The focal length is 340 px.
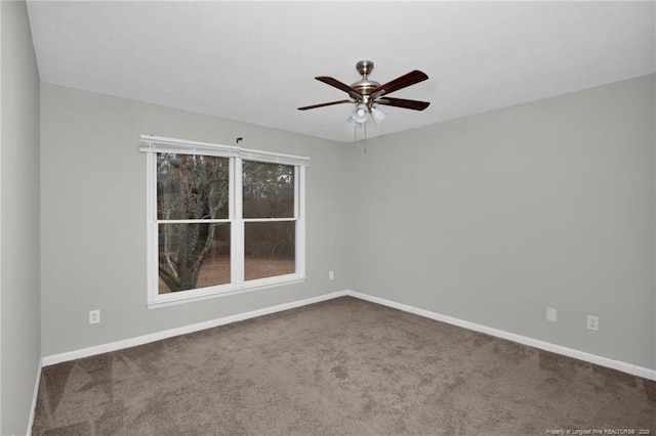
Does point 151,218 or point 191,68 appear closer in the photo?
point 191,68

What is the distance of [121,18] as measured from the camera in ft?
6.44

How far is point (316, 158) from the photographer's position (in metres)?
5.00

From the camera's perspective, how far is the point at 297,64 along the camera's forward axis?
2580mm

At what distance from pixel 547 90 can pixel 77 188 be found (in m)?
4.35

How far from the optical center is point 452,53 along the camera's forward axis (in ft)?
7.86

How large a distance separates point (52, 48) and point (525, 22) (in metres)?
3.06

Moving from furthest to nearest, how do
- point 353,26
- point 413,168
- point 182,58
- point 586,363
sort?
point 413,168 → point 586,363 → point 182,58 → point 353,26

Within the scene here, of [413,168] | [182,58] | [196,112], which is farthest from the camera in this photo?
[413,168]

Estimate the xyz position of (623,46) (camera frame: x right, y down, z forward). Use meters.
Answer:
(1.99, -1.16, 2.29)

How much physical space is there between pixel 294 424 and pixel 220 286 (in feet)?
7.42

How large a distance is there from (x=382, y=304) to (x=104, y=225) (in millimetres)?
3545

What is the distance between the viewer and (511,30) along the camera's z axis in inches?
82.4

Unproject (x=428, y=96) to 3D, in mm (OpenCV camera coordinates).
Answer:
(962, -1157, 3238)

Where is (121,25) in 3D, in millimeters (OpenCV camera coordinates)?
(-1233, -1153, 2029)

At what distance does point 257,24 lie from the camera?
80.2 inches

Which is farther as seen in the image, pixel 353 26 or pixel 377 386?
pixel 377 386

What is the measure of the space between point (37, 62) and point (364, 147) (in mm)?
3751

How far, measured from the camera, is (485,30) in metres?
2.10

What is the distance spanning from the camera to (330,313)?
4.47 m

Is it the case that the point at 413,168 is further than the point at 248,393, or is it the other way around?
the point at 413,168

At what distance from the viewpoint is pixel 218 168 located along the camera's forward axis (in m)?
4.08

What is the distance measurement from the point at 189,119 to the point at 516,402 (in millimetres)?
3954
